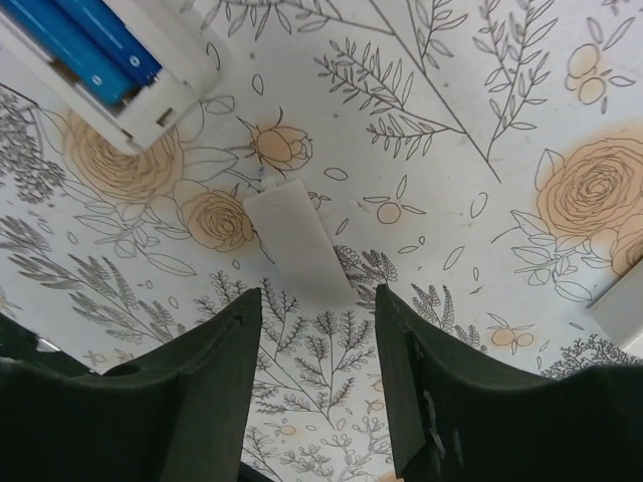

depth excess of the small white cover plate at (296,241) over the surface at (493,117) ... 2.7 cm
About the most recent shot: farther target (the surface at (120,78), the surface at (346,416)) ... The surface at (346,416)
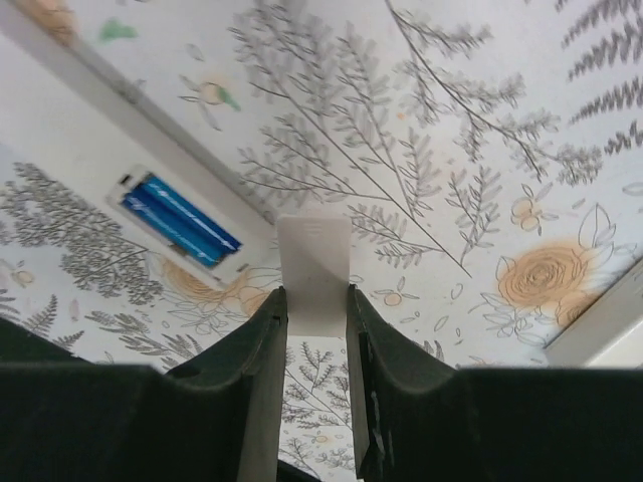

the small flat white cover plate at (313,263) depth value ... 13.8 cm
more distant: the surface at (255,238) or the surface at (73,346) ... The surface at (73,346)
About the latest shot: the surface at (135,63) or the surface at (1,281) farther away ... The surface at (1,281)
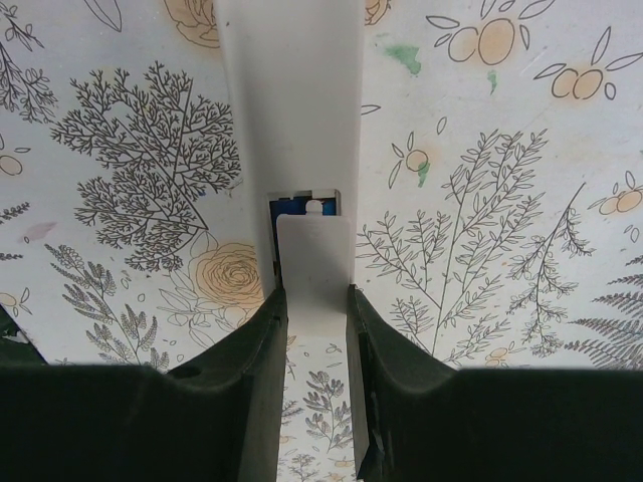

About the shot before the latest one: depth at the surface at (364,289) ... 20.5 cm
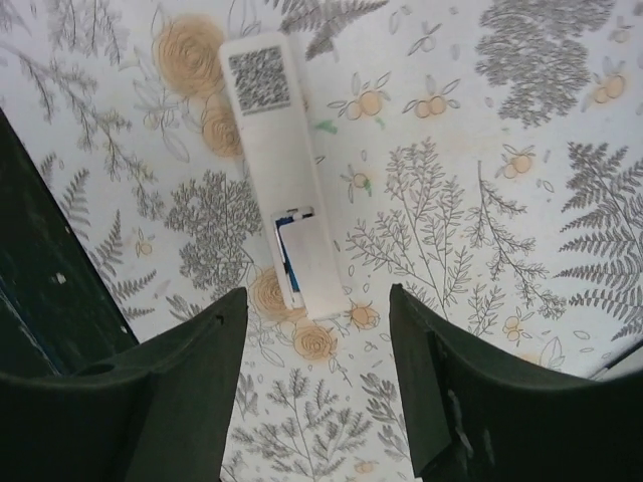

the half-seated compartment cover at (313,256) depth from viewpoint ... 22.3 cm
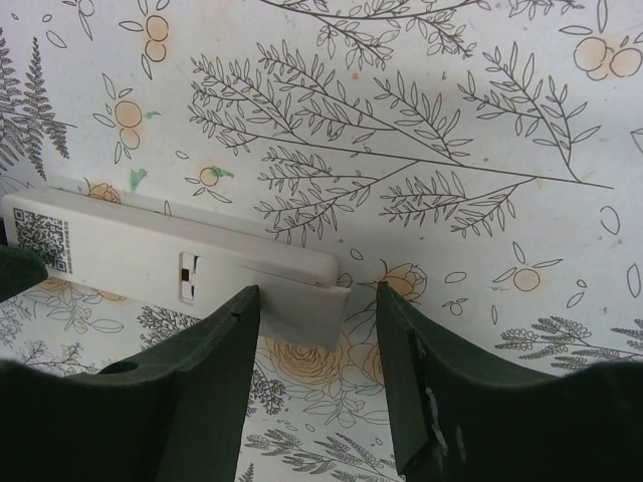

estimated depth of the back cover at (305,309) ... 14.9 cm
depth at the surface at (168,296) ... 16.4 cm
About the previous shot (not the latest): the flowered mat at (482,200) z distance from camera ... 23.4 cm
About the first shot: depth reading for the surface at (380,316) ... 13.4 cm
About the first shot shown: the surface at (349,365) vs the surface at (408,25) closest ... The surface at (408,25)
